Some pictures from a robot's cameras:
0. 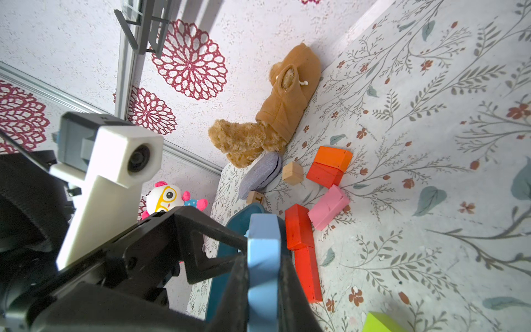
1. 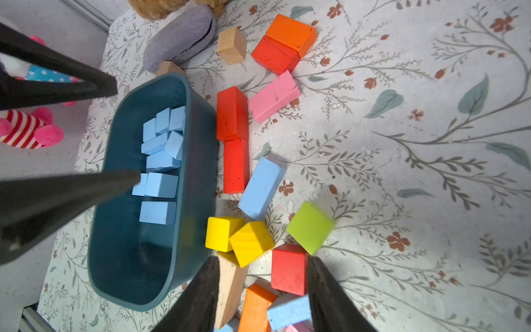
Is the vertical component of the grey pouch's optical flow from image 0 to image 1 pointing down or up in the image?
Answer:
up
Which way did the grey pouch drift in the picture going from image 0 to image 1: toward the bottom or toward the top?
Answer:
toward the top
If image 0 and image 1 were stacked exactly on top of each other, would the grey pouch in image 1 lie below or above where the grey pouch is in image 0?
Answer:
above
